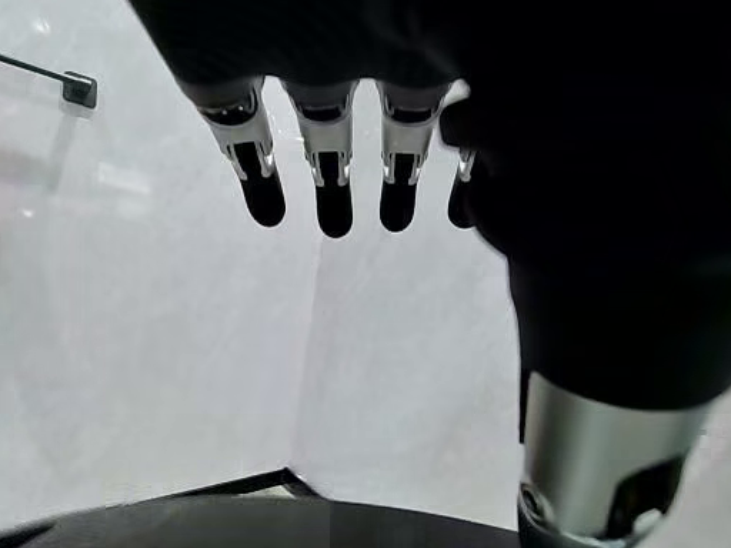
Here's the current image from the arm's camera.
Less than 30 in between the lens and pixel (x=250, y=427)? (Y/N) N
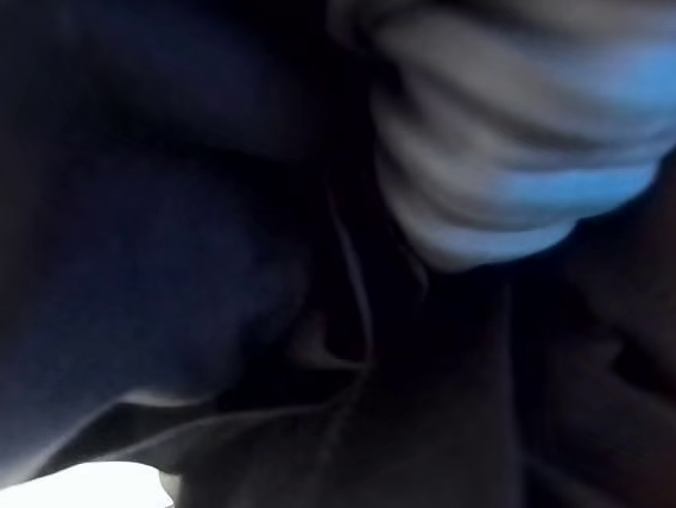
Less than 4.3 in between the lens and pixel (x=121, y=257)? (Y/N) Y
